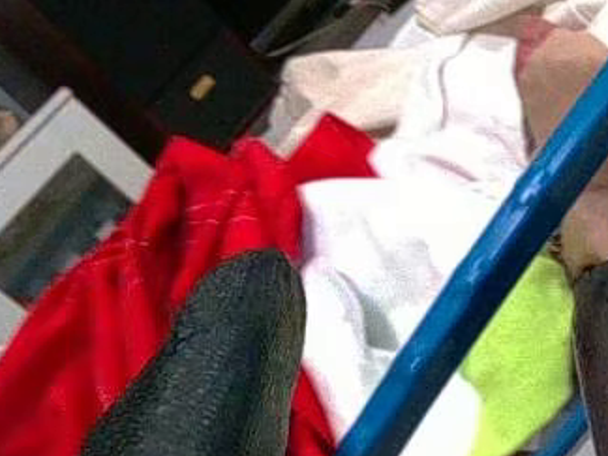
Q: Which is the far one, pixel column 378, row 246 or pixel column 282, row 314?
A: pixel column 378, row 246
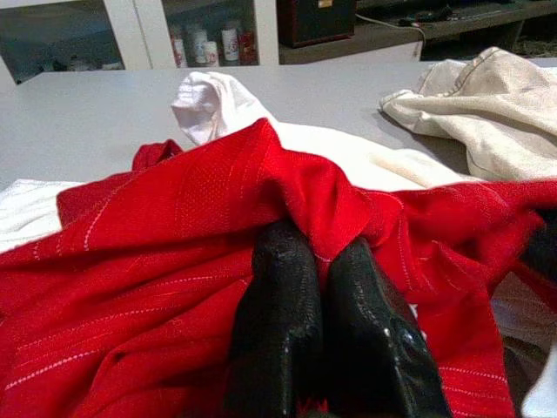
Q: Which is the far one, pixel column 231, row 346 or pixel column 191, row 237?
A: pixel column 191, row 237
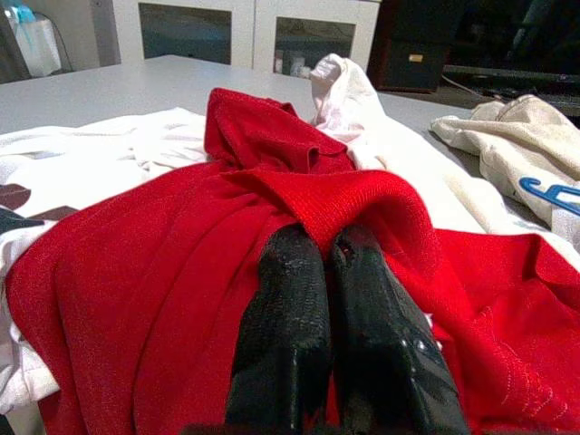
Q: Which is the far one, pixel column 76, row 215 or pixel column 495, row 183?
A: pixel column 495, row 183
